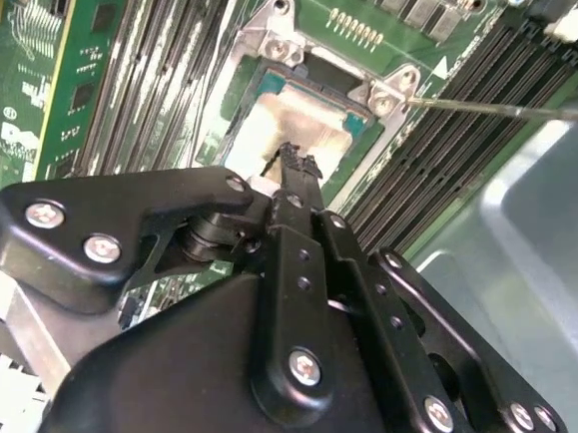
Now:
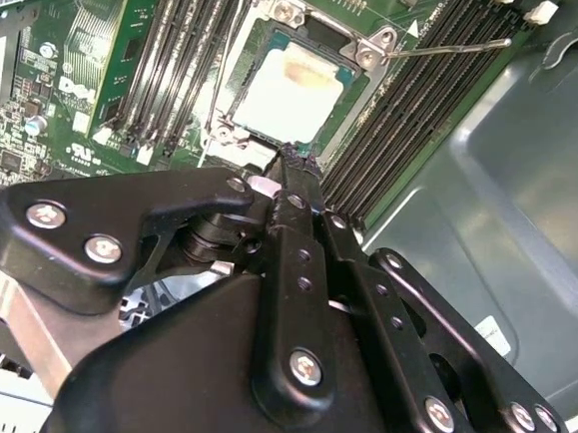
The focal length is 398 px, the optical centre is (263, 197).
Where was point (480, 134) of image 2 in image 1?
[518, 191]
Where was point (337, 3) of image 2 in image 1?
[346, 36]
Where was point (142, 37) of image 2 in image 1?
[97, 79]
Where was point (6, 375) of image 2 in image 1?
out of view
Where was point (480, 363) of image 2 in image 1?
on the gripper
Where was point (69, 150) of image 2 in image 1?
hidden
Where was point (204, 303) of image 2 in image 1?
on the gripper
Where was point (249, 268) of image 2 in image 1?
on the gripper
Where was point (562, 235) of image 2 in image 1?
out of view
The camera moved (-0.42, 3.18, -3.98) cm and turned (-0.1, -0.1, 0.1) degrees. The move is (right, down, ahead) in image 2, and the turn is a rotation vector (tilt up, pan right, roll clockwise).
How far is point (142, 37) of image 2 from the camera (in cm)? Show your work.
In image 1: (97, 79)
Lens distortion: small
With the camera's turn undone = (97, 79) rotated by (0.1, 0.1, -0.1) degrees = (98, 79)
Disparity in x = 98 − 142 = -44 px
Pixels from centre = 98 − 263 = -165 px
Depth = (focal length × move right − pixels from centre × move ahead) ÷ disparity = (398 × (-0.42) − (-165) × (-3.98)) ÷ (-44) = (-167.16 − 656.7) ÷ (-44) = -823.86 ÷ (-44) = 18.7 cm
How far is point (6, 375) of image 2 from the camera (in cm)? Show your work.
In image 1: out of view, so can't triangulate
Estimated depth ≈ 23.4 cm
